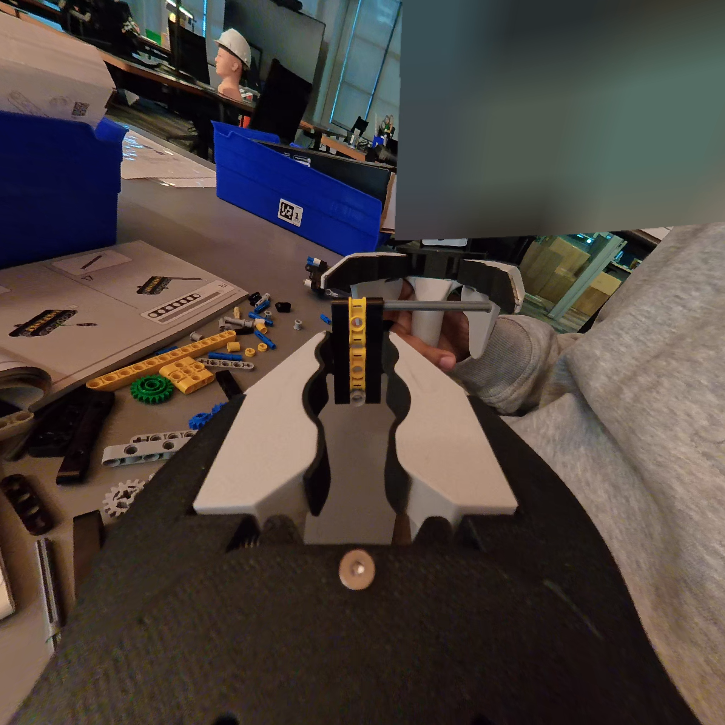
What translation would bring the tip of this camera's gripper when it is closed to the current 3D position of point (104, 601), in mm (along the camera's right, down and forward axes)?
(-42, 53, -103)

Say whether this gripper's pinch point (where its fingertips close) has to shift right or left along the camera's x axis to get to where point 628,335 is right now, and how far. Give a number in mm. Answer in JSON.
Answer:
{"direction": "right", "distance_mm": 178}

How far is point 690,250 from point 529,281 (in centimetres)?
448.8

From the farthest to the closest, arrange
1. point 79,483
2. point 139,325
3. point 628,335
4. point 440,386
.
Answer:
point 139,325 → point 628,335 → point 79,483 → point 440,386

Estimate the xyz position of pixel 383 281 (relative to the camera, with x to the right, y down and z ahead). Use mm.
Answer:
(15, -57, 215)

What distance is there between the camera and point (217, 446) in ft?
0.251

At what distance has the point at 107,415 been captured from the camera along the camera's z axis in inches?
6.70

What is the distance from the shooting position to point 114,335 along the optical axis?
0.677ft

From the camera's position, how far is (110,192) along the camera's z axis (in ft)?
0.873

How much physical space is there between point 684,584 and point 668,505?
0.100ft

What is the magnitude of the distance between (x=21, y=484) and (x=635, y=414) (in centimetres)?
30.5

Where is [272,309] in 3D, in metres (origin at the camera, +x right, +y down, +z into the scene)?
(-0.093, -0.054, 0.315)

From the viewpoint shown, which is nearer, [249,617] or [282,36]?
[249,617]

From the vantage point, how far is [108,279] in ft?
0.828

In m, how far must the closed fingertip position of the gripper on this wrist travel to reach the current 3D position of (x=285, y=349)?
0.139

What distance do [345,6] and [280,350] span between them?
7174mm

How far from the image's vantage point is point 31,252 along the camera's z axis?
0.236 m

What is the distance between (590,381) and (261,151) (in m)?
0.508

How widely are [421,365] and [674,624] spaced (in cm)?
14.7

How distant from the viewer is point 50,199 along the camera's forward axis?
8.95 inches

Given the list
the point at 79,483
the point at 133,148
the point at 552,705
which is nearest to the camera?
the point at 552,705

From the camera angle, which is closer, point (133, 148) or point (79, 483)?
point (79, 483)

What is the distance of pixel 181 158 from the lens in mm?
609

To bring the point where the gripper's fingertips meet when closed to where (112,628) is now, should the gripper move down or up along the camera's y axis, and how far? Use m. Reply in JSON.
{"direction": "down", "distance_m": 0.055}

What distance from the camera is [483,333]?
0.185 metres

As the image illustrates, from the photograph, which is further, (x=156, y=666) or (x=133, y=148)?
(x=133, y=148)

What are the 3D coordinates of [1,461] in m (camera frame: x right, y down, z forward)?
(-0.163, 0.045, 0.138)
